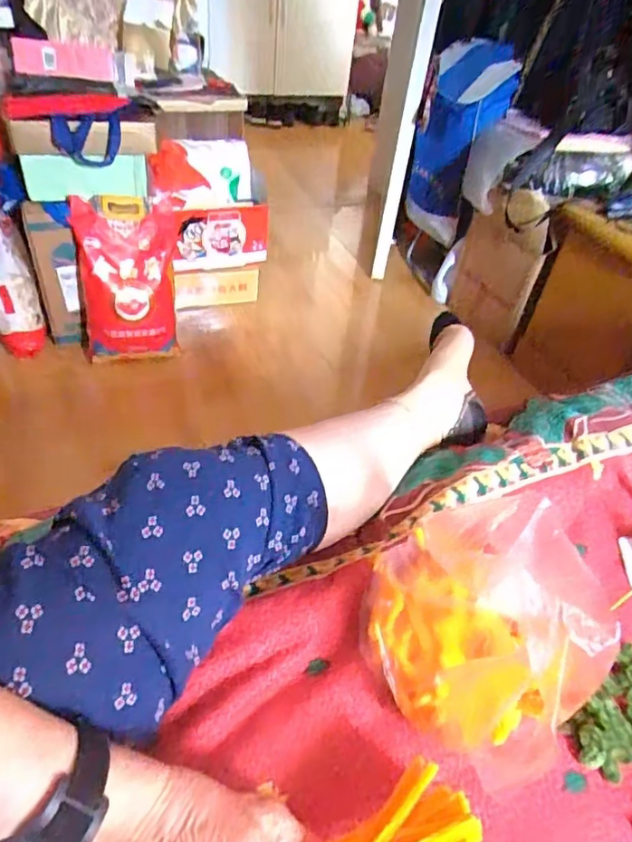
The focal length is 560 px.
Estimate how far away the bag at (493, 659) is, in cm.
43.3
